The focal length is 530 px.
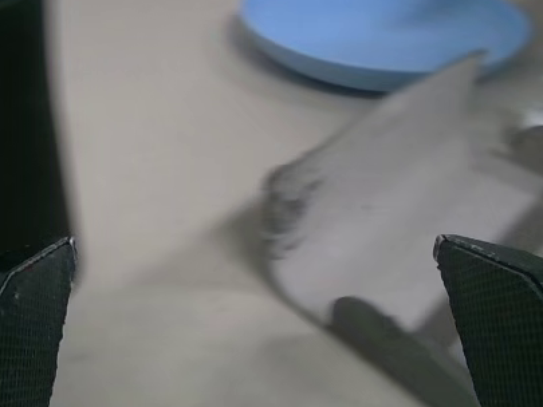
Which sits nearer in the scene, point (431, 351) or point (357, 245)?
point (431, 351)

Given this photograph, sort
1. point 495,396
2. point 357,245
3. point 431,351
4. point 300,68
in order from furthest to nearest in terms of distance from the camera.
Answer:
point 300,68 → point 357,245 → point 431,351 → point 495,396

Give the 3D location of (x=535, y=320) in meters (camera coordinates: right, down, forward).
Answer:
(0.035, 0.016, 0.075)

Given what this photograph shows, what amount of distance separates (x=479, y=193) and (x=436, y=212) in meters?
0.027

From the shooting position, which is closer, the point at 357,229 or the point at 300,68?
the point at 357,229

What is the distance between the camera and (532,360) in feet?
0.246

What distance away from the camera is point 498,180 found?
0.250 meters

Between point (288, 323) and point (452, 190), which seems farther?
point (452, 190)

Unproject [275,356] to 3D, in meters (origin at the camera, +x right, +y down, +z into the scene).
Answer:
(0.001, 0.050, 0.172)

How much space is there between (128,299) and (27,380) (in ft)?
0.375

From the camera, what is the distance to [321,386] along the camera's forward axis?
0.540ft

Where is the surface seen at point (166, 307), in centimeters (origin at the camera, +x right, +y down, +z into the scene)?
(-3.7, 3.7, 18.5)

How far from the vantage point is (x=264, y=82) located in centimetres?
32.0

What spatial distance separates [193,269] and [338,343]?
0.196 ft

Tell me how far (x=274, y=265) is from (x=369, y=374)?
0.170 feet

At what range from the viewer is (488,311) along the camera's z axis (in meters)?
0.087

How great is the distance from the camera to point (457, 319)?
10.2cm

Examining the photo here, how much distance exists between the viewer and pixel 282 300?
19.0cm

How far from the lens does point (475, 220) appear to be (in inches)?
8.97

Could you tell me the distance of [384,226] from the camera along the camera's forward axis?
0.717ft

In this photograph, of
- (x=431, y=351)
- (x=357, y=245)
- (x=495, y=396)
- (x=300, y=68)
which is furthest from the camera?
(x=300, y=68)

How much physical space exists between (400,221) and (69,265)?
0.509 ft

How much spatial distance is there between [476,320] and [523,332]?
1.5 cm
